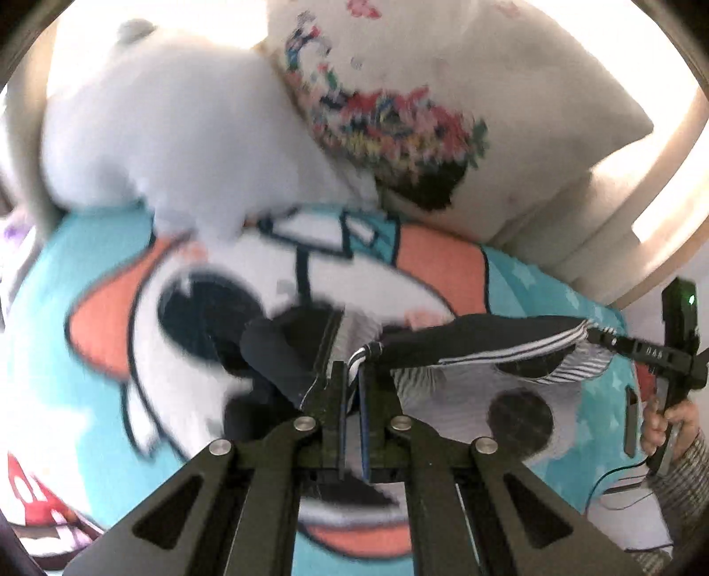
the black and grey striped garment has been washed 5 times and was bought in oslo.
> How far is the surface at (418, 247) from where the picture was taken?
Approximately 0.312 meters.
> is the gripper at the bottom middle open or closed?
closed
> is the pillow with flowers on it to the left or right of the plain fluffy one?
right
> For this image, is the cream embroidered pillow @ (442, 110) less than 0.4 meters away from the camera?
yes
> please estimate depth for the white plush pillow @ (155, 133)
Close to 0.148 meters.
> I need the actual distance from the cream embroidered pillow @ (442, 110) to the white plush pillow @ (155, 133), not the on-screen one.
About 0.227 meters.
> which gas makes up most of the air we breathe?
nitrogen
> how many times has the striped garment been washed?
it's been washed 5 times.
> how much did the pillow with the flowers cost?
i can't tell what it cost from the photo.
